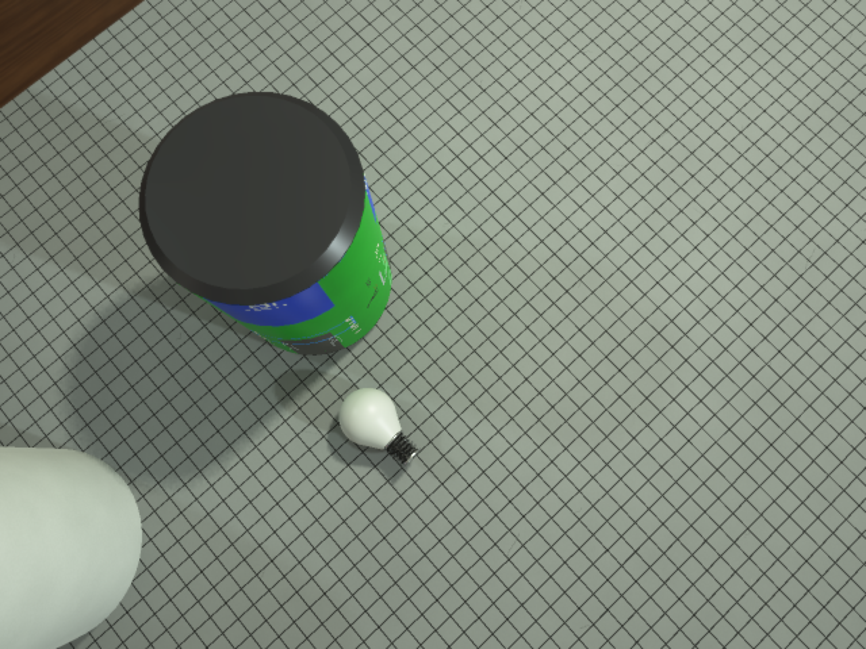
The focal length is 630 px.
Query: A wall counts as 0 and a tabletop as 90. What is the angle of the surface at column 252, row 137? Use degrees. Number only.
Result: 90
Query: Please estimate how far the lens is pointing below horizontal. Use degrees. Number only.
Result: 78
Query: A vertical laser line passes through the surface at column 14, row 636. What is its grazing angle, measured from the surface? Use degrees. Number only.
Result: 0
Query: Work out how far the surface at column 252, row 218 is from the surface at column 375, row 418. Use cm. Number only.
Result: 11
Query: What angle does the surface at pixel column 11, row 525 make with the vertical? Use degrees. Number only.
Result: 0
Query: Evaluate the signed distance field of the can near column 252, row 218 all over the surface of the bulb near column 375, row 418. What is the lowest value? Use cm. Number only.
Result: 2
